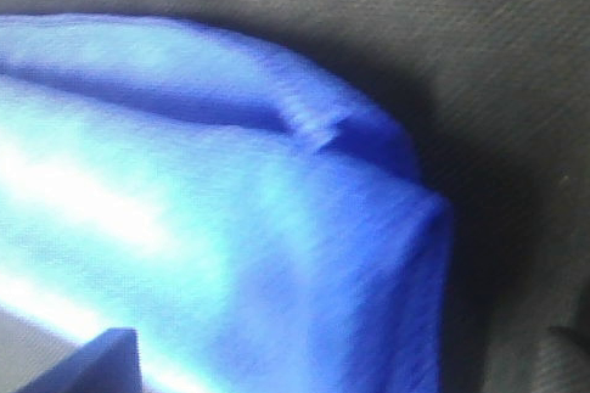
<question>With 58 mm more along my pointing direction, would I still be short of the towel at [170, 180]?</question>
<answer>no</answer>
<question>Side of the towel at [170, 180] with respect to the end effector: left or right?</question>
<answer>left</answer>
